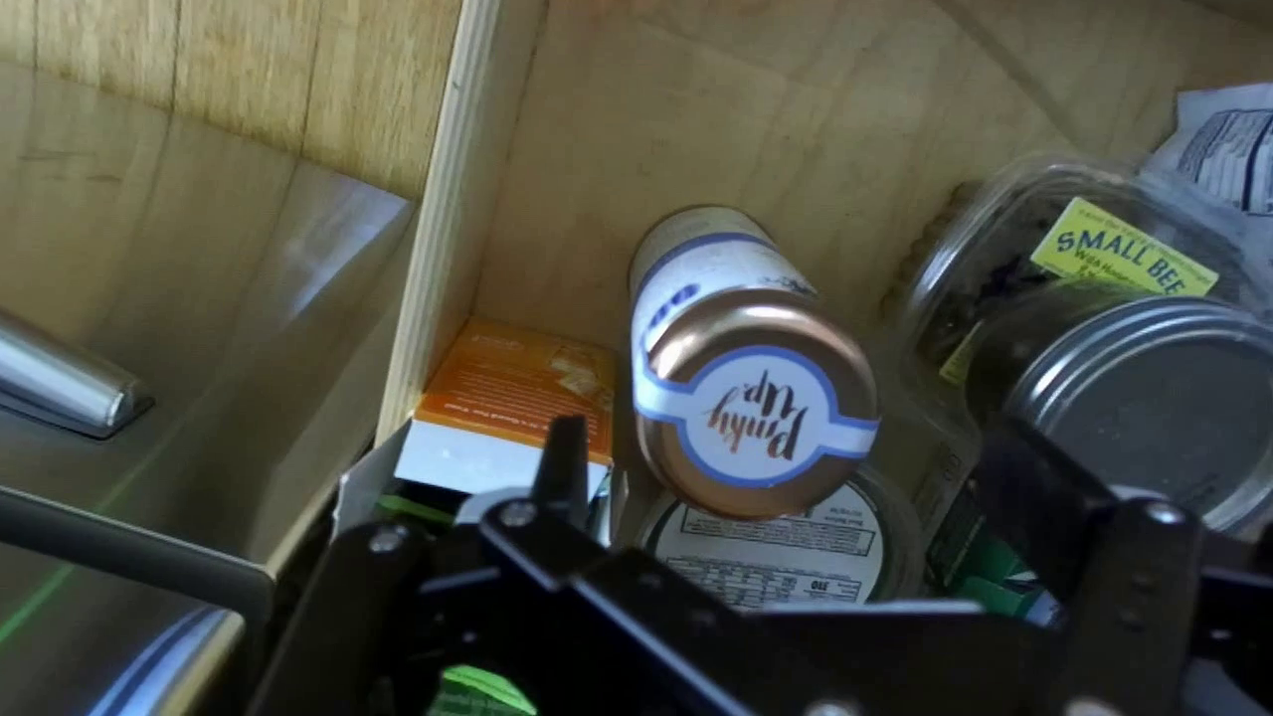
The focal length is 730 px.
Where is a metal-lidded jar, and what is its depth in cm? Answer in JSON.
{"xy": [753, 381], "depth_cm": 18.8}
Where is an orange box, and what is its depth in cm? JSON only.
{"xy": [519, 376], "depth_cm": 27.9}
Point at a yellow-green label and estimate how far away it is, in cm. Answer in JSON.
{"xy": [1094, 247], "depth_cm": 25.8}
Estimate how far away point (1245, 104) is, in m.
0.268
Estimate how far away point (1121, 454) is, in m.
0.218
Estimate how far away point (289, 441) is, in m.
0.354
